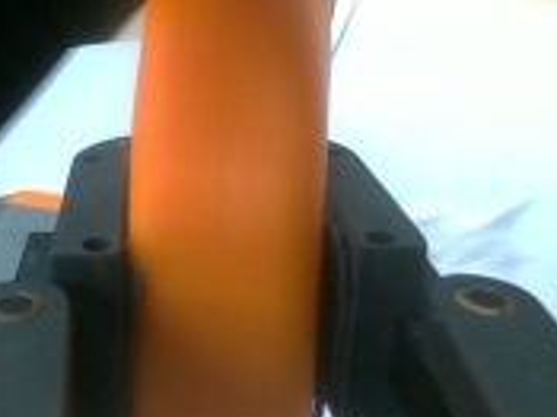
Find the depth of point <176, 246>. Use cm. 8.1 cm.
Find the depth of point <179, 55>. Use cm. 8.0 cm.
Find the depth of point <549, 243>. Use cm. 27.8 cm.
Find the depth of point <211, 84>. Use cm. 8.0 cm.
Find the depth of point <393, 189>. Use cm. 32.5 cm.
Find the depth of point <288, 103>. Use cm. 8.2 cm.
